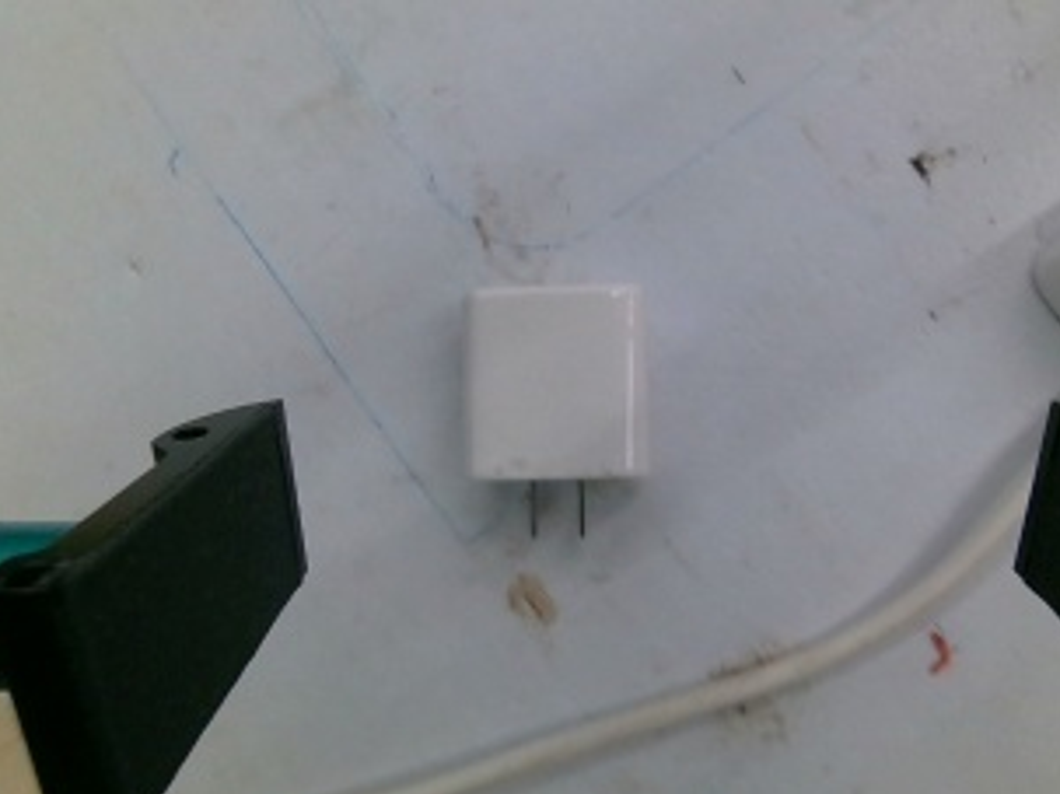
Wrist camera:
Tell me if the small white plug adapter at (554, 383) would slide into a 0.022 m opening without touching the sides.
nope

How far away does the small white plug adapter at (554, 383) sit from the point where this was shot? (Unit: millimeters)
approx. 189 mm

